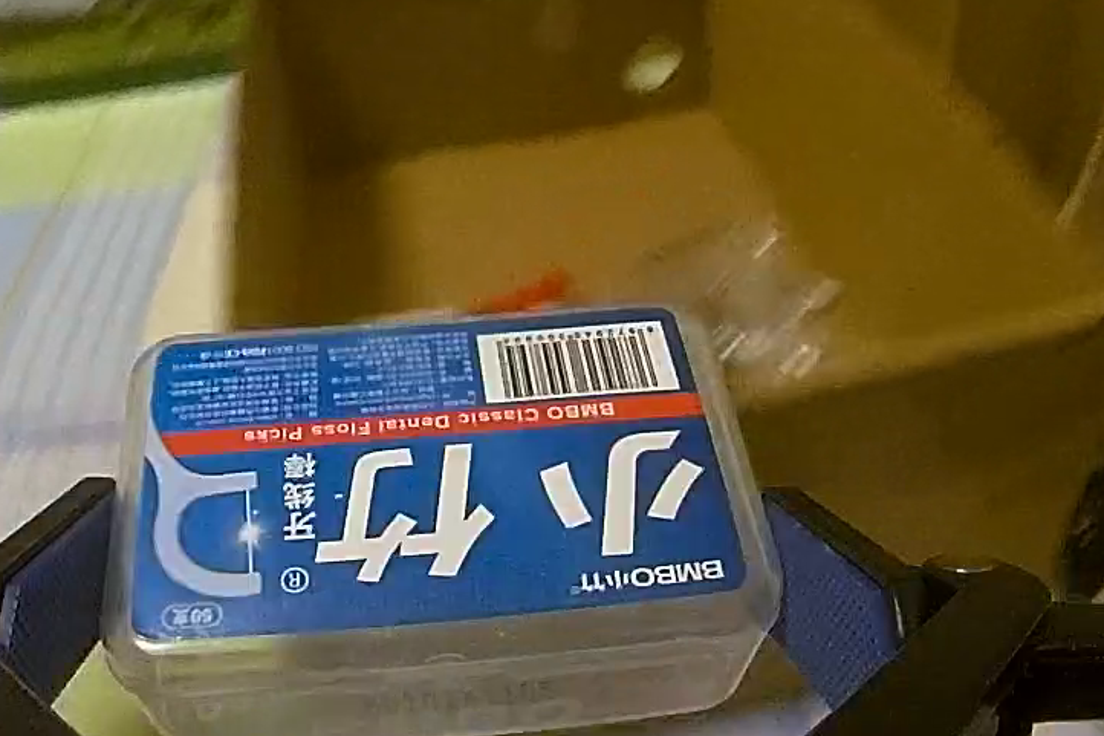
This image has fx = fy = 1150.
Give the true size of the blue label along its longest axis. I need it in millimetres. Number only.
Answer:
68
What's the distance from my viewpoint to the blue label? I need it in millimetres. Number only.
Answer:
129
